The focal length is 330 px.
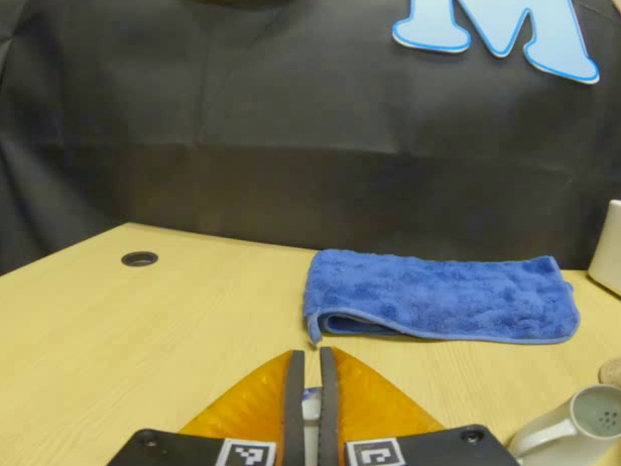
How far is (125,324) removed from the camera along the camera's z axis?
0.939 feet

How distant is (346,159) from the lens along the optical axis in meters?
0.482

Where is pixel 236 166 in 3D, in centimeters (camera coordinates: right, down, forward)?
(-12.3, -12.3, 50.9)

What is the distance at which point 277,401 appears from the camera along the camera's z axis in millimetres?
98

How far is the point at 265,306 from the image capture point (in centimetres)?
36.6

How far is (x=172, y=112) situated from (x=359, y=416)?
1.802 feet

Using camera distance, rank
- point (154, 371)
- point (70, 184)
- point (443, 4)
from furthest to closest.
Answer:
point (70, 184) → point (443, 4) → point (154, 371)

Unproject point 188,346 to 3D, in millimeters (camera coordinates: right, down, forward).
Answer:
(-116, 125, 273)

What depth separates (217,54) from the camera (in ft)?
1.432

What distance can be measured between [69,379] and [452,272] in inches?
18.71

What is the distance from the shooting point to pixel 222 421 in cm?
8.3

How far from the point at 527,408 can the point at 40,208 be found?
86.9 cm

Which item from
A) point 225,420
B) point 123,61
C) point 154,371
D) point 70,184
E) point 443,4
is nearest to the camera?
point 225,420

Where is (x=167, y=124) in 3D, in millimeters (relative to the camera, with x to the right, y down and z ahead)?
(-248, -209, 483)

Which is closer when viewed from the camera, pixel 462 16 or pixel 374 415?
pixel 374 415

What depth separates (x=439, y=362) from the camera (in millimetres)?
275

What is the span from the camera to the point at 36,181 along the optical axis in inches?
19.26

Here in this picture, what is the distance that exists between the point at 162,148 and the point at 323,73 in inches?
12.28

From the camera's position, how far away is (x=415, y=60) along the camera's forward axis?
41.2 cm

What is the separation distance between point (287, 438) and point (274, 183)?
0.469 meters

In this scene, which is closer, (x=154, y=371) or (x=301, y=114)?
(x=154, y=371)

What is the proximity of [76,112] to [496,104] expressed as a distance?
2.500ft

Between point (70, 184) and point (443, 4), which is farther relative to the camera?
point (70, 184)
